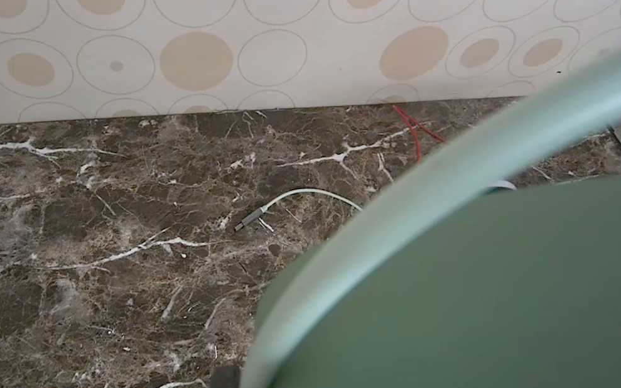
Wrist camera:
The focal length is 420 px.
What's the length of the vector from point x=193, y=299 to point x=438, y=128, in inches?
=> Straight line: 18.6 in.
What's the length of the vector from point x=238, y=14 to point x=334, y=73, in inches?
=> Straight line: 7.6 in.
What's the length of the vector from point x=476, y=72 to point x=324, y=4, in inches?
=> Straight line: 12.7 in.
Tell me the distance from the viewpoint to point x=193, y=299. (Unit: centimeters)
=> Close to 52.6 cm.
